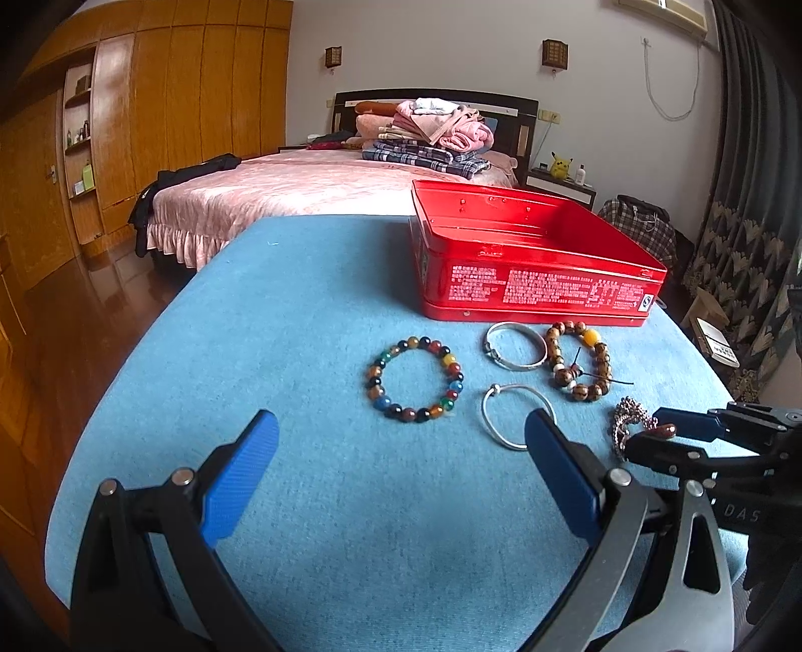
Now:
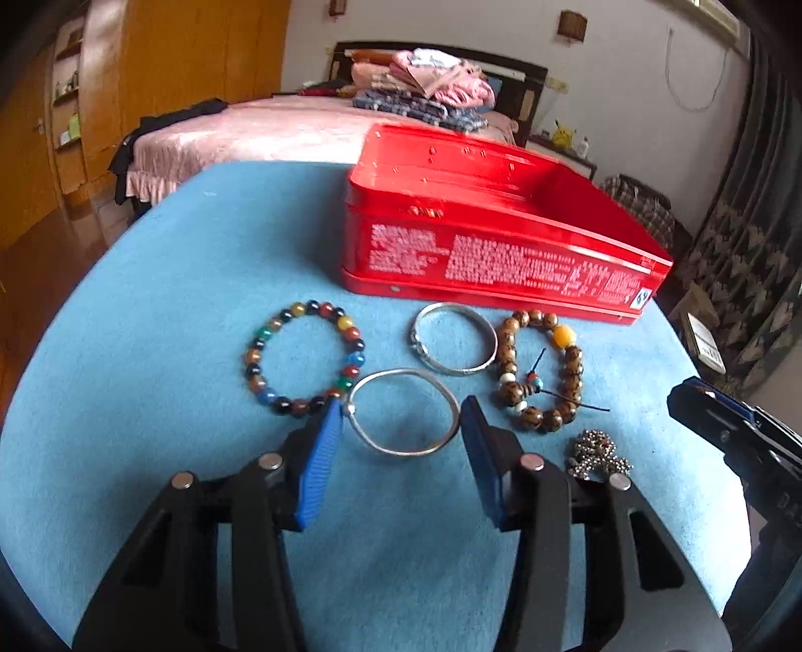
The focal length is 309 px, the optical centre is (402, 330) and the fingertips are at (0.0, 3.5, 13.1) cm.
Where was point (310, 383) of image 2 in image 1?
[426, 388]
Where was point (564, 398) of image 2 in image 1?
[600, 377]
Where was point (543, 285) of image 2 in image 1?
[571, 301]
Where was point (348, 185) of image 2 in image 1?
[431, 236]
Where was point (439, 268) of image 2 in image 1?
[498, 295]
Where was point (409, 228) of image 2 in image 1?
[478, 267]
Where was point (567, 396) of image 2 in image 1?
[602, 375]
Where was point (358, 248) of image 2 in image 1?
[440, 284]
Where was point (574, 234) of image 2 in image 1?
[591, 259]
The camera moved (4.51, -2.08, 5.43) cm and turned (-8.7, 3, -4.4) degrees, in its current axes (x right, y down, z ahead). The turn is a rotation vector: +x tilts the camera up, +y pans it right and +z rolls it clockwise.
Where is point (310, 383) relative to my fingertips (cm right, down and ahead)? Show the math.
In image 1: (426, 388)
Lens distortion: small
Without the rotation = (426, 388) rotated by (8.7, -3, 4.4) degrees = (407, 341)
Disparity in x = 407 - 310 = 97 px
Pixels from centre = 407 - 402 = 5 px
Depth = (focal length × move right - pixels from centre × move ahead) / disparity = (309 × 4.51 - 5 × 5.43) / 97 = (1393.59 - 27.15) / 97 = 1366.44 / 97 = 14.1 cm
Right of the camera ≈ -4.4 cm
Down from the camera ≈ 2.5 cm
From the fingertips = (right, down, depth) - fingertips = (-4.4, 2.5, 14.1) - (0.0, 3.5, 13.1) = (-4.4, -1.0, 1.0) cm
Would closing now pinch that exact spot? maybe
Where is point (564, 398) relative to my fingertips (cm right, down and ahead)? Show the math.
In image 1: (600, 377)
Lens distortion: too large to triangulate
Depth by eye ≈ 14.4 cm
Right of the camera ≈ 8.6 cm
Down from the camera ≈ 3.6 cm
From the fingertips = (right, down, depth) - fingertips = (8.6, 3.6, 14.4) - (0.0, 3.5, 13.1) = (8.6, 0.1, 1.3) cm
Would closing now pinch that exact spot? no
